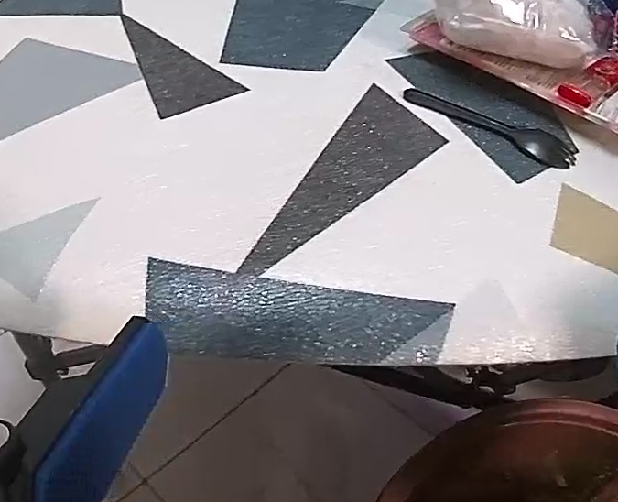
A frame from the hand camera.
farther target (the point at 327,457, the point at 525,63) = point at 327,457
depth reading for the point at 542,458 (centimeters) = 38.3
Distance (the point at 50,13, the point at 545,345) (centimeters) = 36.8
